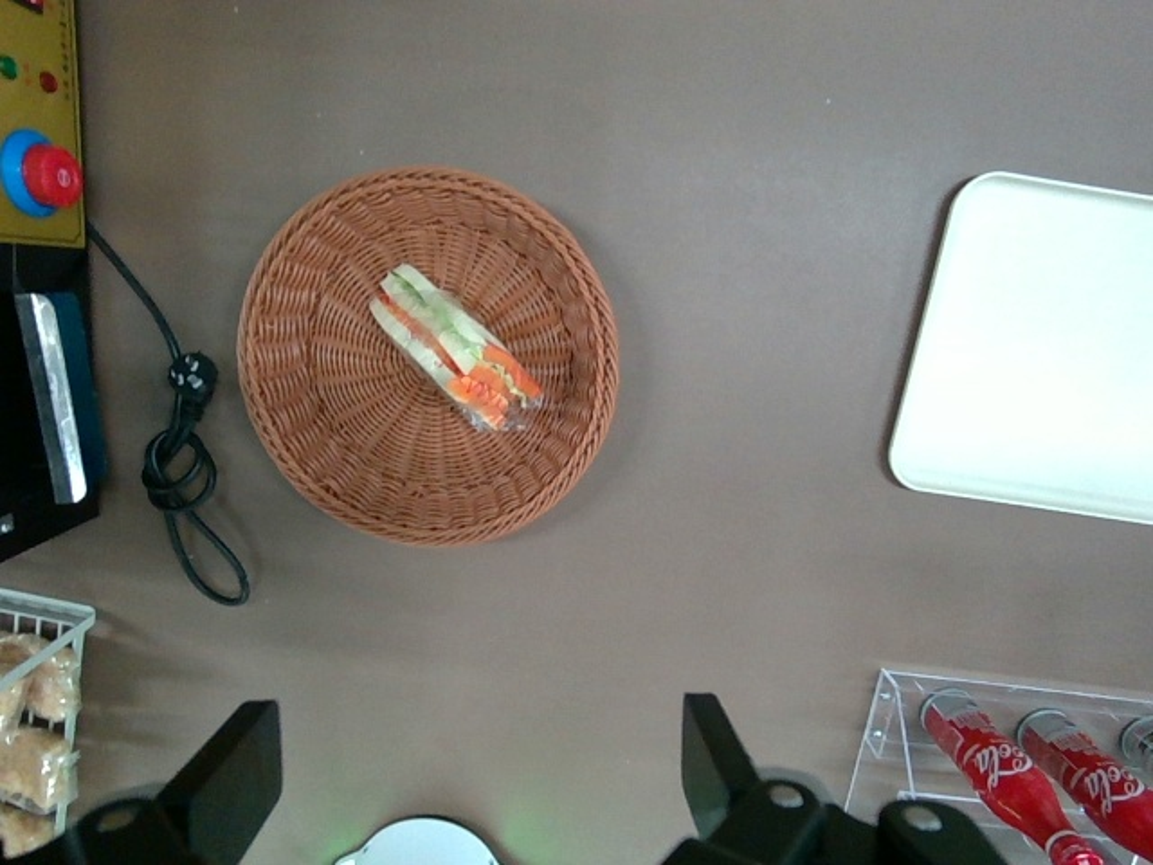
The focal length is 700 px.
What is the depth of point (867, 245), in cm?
57.4
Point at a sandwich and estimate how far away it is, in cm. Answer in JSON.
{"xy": [458, 350], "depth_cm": 51.6}
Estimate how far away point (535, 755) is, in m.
0.661
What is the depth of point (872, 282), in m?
0.580
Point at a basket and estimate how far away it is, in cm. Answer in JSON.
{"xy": [307, 433], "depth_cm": 56.5}
